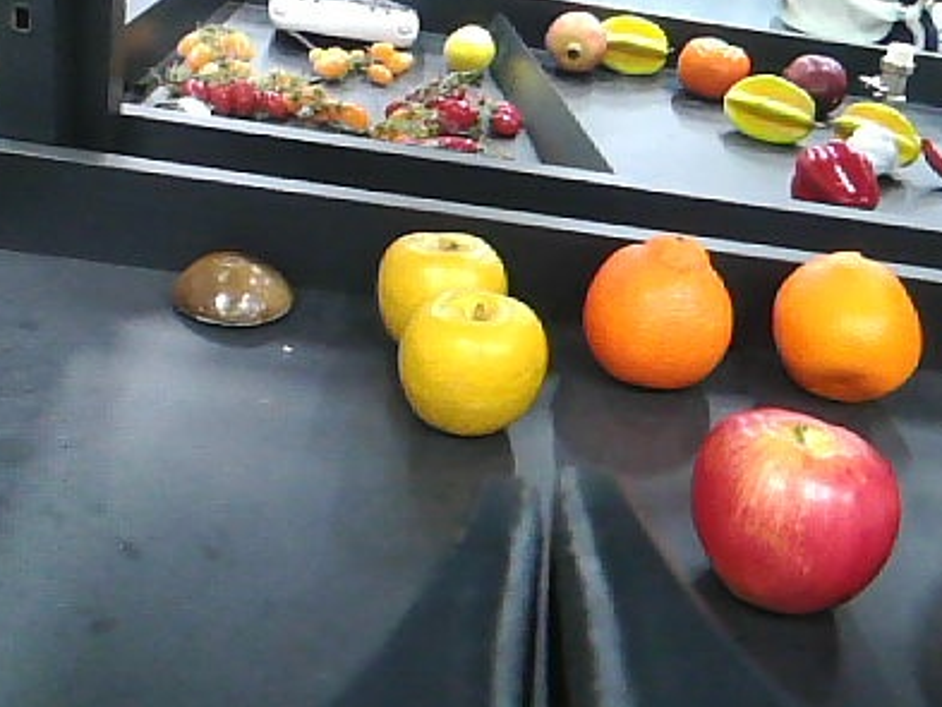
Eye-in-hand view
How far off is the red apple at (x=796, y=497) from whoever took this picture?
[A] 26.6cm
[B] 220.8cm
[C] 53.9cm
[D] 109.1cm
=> [C] 53.9cm
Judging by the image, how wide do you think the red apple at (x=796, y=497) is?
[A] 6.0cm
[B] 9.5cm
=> [B] 9.5cm
